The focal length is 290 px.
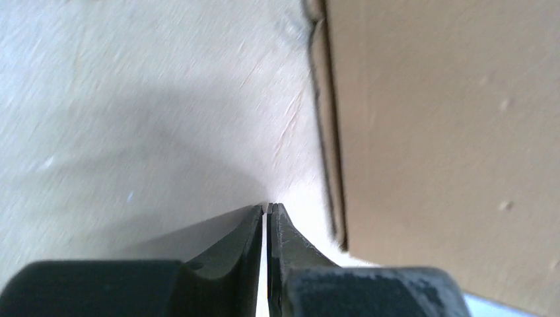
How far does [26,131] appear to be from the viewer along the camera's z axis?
0.08 meters

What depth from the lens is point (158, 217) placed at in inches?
4.64

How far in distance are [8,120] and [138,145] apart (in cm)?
3.5

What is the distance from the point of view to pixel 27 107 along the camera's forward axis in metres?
0.08

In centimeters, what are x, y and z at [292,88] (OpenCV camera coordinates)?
(0.5, -3.6, 14.6)

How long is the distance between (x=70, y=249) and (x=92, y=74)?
0.06 m

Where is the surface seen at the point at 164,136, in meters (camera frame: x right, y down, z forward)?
(-0.046, -0.009, 0.110)

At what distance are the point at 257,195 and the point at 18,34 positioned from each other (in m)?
0.11

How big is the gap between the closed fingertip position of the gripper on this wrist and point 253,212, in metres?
0.02

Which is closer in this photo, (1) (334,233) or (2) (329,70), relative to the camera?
(2) (329,70)

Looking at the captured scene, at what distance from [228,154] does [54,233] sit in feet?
0.23

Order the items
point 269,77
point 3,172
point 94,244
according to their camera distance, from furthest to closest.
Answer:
point 269,77
point 94,244
point 3,172

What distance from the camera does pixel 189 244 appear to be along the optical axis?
13.1cm

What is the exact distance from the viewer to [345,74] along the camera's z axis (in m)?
0.15

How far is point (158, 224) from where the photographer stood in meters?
0.12

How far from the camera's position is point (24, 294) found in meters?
0.03

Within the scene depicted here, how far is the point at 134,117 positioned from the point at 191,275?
0.08 m

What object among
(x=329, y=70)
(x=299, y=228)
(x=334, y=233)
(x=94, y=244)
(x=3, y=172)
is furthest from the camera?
(x=334, y=233)

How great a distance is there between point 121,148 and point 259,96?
0.206ft

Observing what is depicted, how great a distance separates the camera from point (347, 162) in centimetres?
17.9

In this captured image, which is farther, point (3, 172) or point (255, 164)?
point (255, 164)

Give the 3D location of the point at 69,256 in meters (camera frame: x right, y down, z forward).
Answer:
(-0.076, 0.034, 0.100)

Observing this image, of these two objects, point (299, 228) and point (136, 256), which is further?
point (299, 228)

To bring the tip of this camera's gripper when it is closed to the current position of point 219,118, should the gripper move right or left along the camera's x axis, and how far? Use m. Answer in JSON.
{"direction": "left", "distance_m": 0.020}

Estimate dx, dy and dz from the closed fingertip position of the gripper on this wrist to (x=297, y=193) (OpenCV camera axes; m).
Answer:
(0.016, -0.004, 0.023)

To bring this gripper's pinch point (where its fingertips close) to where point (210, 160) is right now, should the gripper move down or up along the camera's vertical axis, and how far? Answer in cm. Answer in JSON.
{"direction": "up", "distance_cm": 2.4}

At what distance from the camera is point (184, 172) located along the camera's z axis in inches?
4.73
